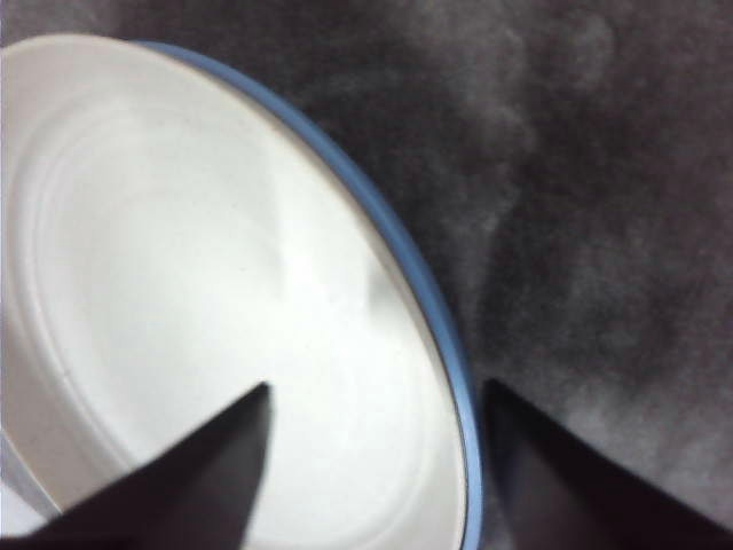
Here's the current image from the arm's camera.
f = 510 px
<question>Estimate depth: pixel (298, 297). (Unit: cm) Round it.</question>
<answer>16</answer>
<question>How far back from the lens is pixel (679, 49)? (Unit: cm) Round it.</question>
<answer>9</answer>
<question>Let me know the depth of the white plate at pixel (173, 264). (Unit: cm) Round it.</question>
<answer>18</answer>
<question>For this image, determine the depth of pixel (624, 505). (Unit: cm) Round it.</question>
<answer>7</answer>
<question>Which is nearer in depth, pixel (543, 441) or pixel (505, 311)?</question>
<answer>pixel (543, 441)</answer>
